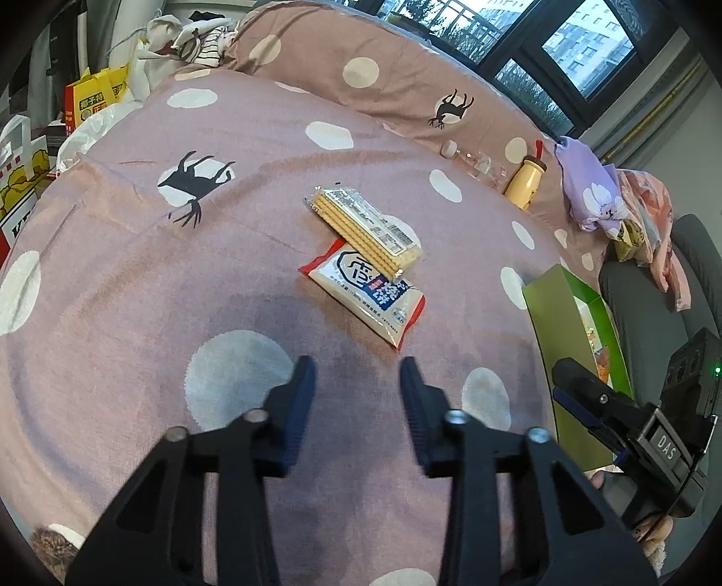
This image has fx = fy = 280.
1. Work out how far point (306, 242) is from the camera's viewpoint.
21 centimetres from the camera.
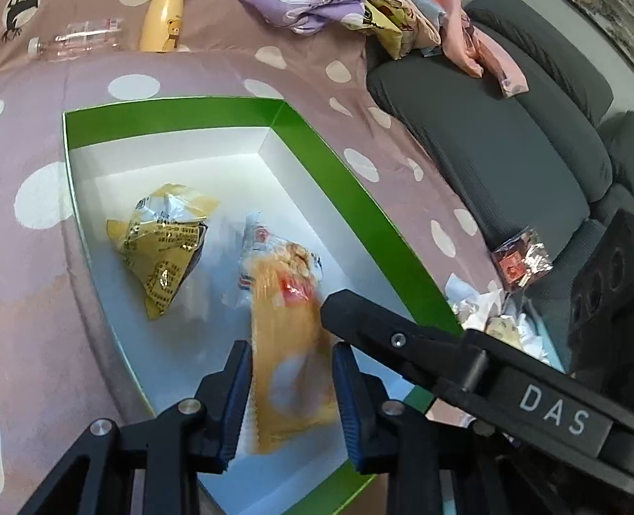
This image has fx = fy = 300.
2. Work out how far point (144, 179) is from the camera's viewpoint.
21 centimetres from the camera.
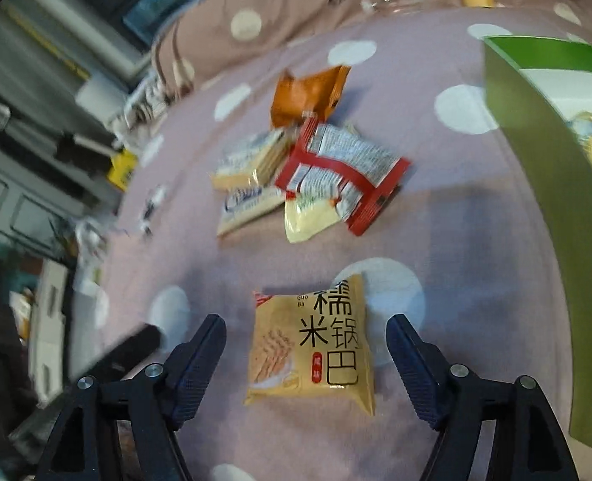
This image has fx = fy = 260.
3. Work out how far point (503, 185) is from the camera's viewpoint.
14 centimetres from the camera.
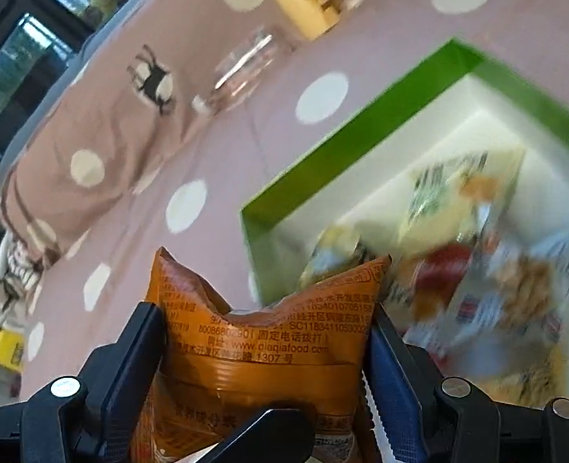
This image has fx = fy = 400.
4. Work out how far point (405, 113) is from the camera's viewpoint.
26 centimetres from the camera.
